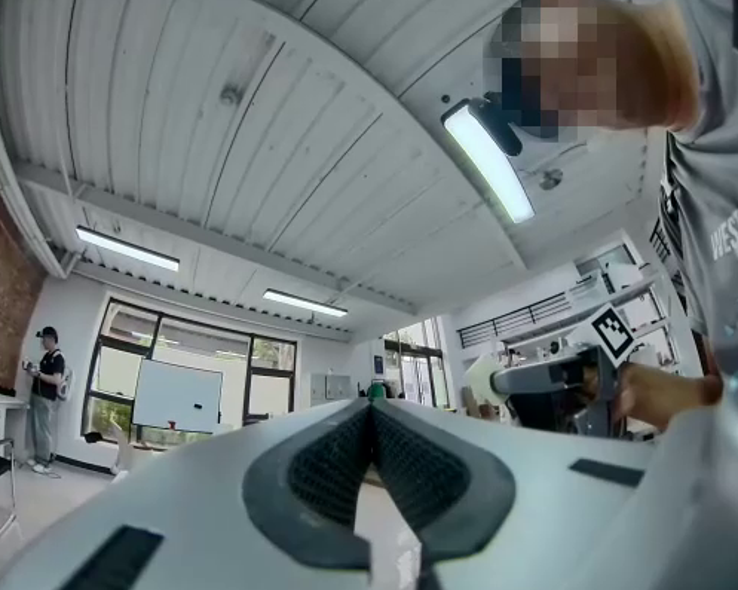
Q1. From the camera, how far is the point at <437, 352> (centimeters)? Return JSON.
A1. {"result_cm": 795.1}

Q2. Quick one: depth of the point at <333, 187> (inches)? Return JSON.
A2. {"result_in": 69.8}

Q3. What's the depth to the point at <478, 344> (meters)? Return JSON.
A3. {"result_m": 8.475}

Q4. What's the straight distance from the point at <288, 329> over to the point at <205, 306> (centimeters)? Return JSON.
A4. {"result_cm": 161.6}

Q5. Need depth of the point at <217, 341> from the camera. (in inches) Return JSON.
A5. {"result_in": 143.6}

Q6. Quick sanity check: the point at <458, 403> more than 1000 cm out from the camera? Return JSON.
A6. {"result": false}

